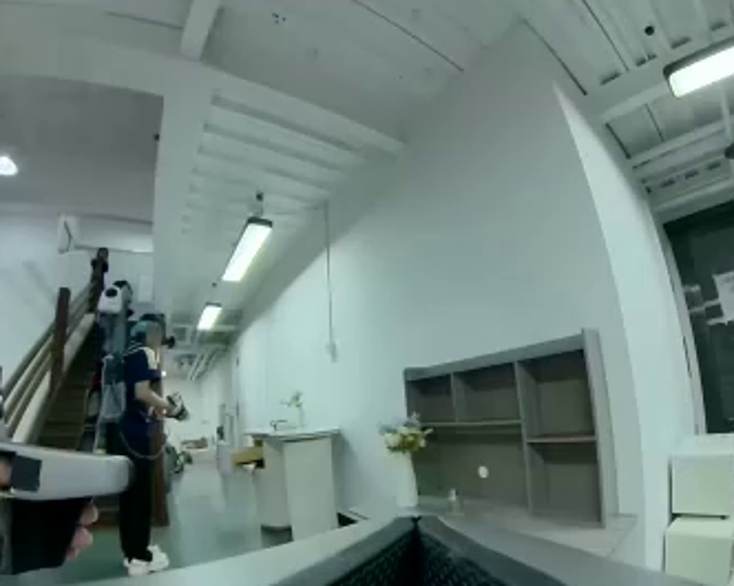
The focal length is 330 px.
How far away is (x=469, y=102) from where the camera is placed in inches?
62.15

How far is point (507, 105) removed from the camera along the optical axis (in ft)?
4.483

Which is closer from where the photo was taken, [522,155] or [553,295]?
[553,295]

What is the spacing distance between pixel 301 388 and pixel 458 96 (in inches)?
95.79

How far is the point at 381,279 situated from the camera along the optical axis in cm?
198.6

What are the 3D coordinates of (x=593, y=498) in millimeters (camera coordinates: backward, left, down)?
(-775, -712, 636)

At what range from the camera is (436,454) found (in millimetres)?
1395

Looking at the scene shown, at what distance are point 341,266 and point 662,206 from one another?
2.925 m

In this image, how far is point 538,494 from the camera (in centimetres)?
87.8

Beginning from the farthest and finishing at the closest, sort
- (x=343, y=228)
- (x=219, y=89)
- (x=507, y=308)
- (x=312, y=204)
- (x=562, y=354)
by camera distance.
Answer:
(x=312, y=204), (x=343, y=228), (x=219, y=89), (x=507, y=308), (x=562, y=354)

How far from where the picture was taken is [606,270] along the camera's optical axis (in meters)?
0.908

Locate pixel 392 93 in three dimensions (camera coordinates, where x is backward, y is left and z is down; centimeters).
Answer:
(-186.7, -12.0, -116.8)

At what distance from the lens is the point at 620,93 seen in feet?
4.946

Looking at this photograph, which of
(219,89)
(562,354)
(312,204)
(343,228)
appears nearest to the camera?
(562,354)

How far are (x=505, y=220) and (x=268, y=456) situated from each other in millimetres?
2107

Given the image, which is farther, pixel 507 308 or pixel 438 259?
pixel 438 259

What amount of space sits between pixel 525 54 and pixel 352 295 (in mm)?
1675

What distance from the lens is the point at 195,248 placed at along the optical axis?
342.6 cm

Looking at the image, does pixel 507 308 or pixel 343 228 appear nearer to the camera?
pixel 507 308

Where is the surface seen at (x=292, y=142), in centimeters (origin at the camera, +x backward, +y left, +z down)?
(-224.7, 51.1, -102.3)

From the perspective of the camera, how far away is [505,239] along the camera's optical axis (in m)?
1.277

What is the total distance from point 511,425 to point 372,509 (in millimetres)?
658

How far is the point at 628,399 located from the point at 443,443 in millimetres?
841
